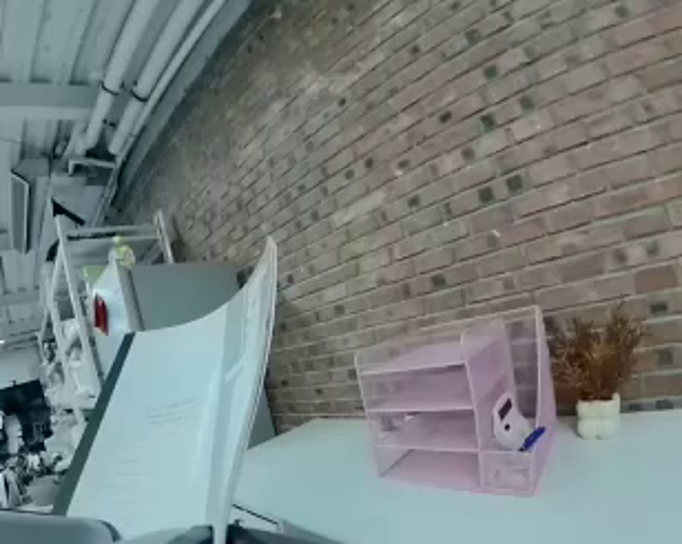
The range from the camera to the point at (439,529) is 17.9 in.
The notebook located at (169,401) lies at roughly 5.4 in from the camera.
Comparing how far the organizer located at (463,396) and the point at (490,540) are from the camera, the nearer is the point at (490,540).
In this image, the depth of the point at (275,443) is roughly 41.1 in.
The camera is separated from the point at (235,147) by 57.9 in.
